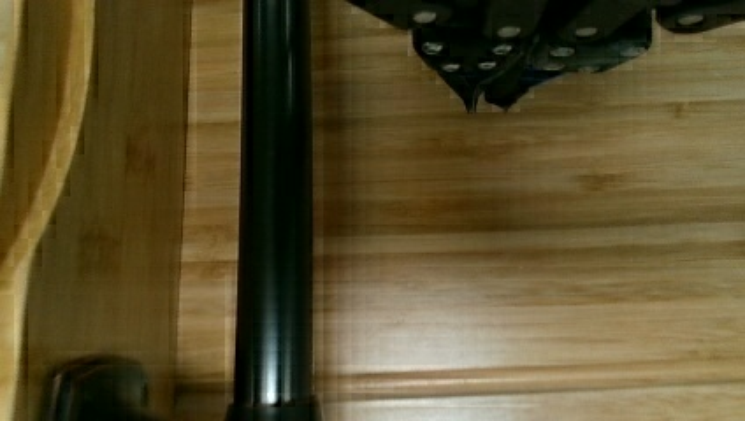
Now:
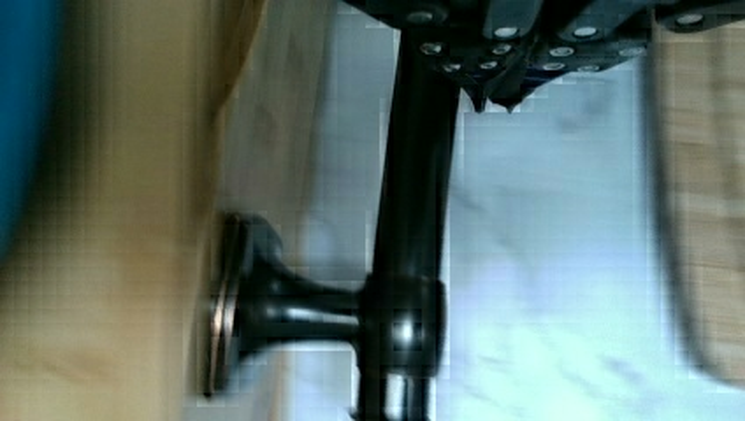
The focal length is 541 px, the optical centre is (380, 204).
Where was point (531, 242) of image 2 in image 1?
out of view
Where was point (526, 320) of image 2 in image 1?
out of view
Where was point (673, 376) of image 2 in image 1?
out of view
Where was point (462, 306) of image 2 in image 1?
out of view
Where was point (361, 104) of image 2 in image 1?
out of view
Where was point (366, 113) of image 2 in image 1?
out of view
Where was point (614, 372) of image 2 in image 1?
out of view
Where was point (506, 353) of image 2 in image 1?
out of view
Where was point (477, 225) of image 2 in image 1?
out of view
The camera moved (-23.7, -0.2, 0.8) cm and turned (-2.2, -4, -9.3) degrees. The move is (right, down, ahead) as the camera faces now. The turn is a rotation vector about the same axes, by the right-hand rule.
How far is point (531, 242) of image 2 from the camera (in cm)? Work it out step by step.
In image 1: out of view, so can't triangulate
Depth by eye ≈ 24.9 cm
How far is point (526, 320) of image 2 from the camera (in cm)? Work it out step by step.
In image 1: out of view, so can't triangulate
Depth by eye ≈ 24.3 cm
